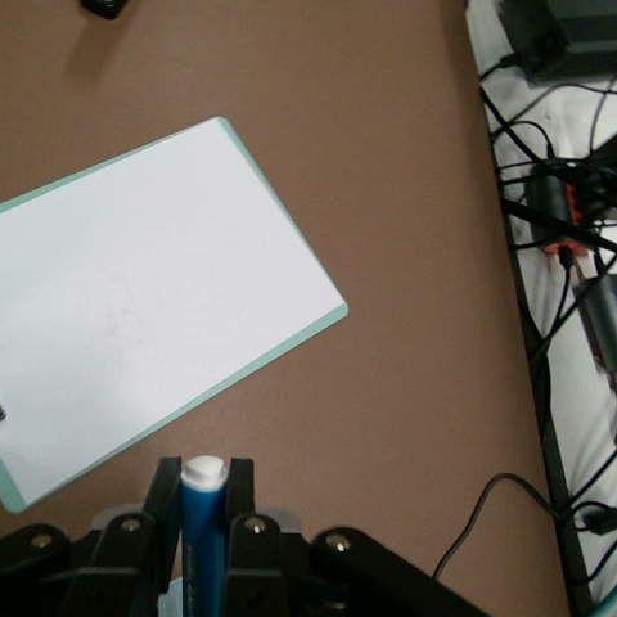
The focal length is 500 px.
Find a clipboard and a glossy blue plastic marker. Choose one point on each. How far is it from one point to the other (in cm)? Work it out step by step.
Clipboard: pixel (85, 309), depth ≈ 39.2 cm
Glossy blue plastic marker: pixel (205, 472), depth ≈ 14.8 cm
Difference across the image ≈ 12.2 cm
Depth difference = 39.2 − 14.8 = 24.4 cm
Distance = √(difference across the image² + depth difference²) = √(12.2² + 24.4²) = 27.3 cm
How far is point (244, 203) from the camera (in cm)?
44.7
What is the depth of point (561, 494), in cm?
43.1
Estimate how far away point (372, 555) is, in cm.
10.6
